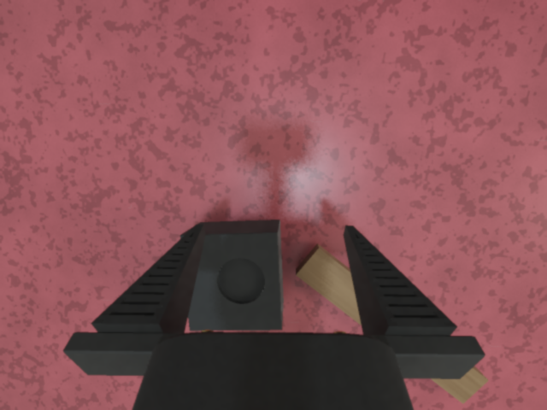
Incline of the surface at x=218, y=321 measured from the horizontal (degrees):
0
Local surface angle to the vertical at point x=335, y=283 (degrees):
90
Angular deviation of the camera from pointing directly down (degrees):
9
